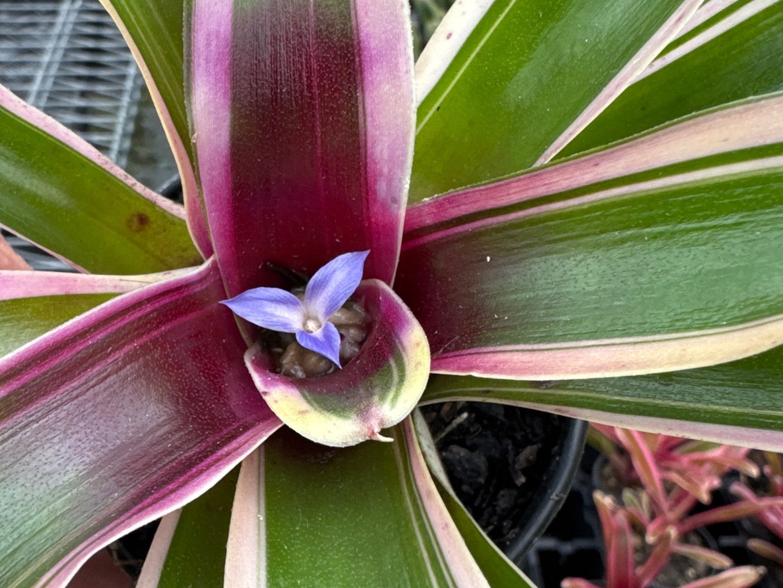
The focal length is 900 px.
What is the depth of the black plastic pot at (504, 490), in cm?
23.5
